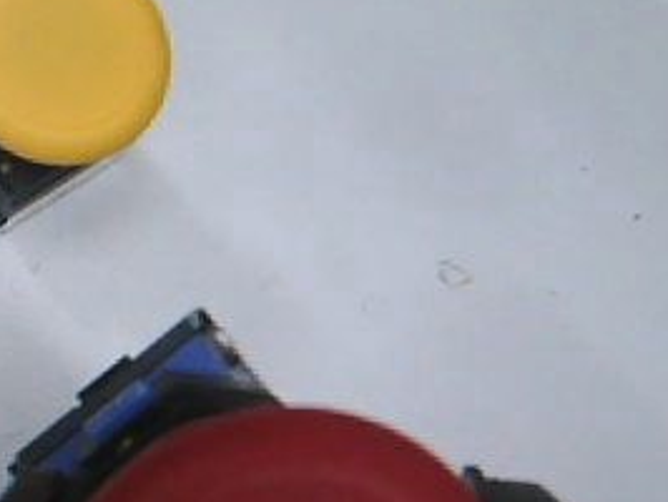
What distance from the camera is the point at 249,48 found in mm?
304

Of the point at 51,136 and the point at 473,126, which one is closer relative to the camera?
the point at 51,136

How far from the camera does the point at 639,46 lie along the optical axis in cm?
34.2

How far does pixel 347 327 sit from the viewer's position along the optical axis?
0.30 meters

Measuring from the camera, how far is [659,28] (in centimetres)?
34.5

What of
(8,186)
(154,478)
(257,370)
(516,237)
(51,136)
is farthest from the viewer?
(516,237)

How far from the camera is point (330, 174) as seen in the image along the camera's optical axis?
30.7 cm

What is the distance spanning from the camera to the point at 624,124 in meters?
0.34

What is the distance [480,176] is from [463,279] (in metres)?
0.03

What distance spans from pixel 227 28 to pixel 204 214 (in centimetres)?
4.7

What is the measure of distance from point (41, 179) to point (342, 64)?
0.315 ft

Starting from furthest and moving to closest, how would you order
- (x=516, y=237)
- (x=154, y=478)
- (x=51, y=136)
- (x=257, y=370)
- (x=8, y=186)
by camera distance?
(x=516, y=237)
(x=257, y=370)
(x=8, y=186)
(x=51, y=136)
(x=154, y=478)

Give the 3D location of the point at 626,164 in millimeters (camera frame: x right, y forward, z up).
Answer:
(78, 336, 23)

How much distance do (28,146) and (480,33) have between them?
15.3 cm

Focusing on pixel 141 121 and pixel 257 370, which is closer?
pixel 141 121

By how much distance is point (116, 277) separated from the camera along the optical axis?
0.28m

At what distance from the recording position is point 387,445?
10.5 cm

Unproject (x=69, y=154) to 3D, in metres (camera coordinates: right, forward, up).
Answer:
(-0.046, 0.212, 0.017)

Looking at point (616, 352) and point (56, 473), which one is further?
point (616, 352)

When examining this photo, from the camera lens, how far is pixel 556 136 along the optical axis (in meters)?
0.33

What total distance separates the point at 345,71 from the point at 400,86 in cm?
1.5

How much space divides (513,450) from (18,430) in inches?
4.86

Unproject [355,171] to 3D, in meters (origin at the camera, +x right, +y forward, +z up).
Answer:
(0.005, 0.309, 0.020)
